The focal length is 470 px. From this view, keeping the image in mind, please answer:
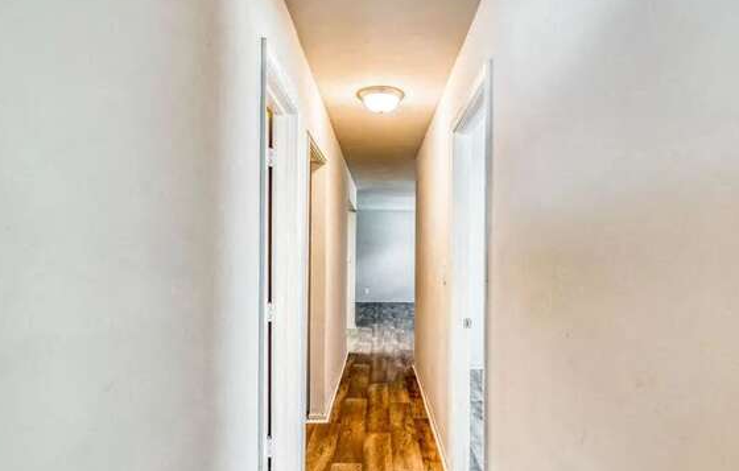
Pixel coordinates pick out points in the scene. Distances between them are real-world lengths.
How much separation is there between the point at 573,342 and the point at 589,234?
0.84 ft

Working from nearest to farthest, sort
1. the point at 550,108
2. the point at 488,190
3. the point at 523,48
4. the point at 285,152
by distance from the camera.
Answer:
the point at 550,108
the point at 523,48
the point at 488,190
the point at 285,152

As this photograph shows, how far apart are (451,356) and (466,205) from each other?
3.02 feet

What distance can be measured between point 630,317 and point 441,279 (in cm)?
241

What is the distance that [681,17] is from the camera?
670mm

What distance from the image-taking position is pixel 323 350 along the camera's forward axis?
12.3 ft

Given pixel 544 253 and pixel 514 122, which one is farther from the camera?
pixel 514 122

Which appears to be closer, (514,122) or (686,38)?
(686,38)

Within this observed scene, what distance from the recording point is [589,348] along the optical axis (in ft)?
3.17

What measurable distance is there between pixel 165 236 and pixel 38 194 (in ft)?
1.11

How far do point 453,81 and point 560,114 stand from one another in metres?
1.74

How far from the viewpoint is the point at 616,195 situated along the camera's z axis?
0.86 m

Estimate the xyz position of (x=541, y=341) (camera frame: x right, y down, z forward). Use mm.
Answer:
(472, 289, 1253)

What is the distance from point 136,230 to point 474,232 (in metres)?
4.85

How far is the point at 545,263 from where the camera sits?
4.04ft

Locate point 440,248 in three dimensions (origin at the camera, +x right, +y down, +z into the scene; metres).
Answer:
(0.52, 0.10, 3.38)

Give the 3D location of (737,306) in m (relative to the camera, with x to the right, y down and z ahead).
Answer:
(0.46, 0.09, 0.56)

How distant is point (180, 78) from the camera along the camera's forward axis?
100 cm

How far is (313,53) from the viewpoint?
2602 mm

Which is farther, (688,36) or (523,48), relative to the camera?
(523,48)

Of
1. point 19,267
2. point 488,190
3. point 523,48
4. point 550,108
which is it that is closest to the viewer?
point 19,267

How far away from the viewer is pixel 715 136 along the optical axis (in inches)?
23.7

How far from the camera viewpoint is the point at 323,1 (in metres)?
2.04
